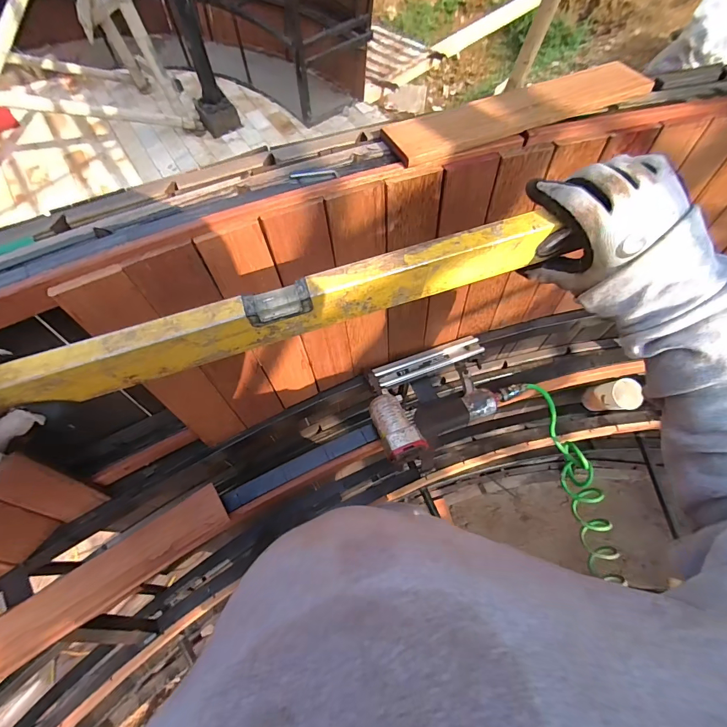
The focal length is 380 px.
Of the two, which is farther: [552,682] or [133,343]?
[133,343]

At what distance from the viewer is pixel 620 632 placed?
205mm

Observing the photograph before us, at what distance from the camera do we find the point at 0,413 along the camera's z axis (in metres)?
0.266

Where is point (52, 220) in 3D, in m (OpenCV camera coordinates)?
(-0.304, -0.140, 0.367)

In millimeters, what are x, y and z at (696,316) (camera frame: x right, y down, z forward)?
(247, -34, 278)

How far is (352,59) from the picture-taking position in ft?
7.114

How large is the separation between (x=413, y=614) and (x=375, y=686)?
0.144ft

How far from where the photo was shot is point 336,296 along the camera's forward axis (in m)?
0.290

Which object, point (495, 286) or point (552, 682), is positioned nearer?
point (552, 682)

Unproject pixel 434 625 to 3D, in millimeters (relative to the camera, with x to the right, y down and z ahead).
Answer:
(38, 143, 204)

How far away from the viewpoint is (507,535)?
1280 millimetres

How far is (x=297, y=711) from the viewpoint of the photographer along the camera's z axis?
179 mm

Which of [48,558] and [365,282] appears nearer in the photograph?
[365,282]

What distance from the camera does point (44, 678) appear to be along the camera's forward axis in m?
1.076

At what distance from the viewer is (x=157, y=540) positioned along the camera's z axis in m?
0.521

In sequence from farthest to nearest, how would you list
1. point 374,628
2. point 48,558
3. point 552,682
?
point 48,558 → point 374,628 → point 552,682

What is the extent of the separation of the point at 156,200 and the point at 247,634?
0.390 meters

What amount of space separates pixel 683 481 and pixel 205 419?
557 mm

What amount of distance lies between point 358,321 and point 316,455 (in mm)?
225

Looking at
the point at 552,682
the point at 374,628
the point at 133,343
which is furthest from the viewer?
the point at 133,343

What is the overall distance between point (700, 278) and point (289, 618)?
1.234 feet

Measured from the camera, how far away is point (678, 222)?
27.7 cm

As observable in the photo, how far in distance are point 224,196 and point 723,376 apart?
0.458 m
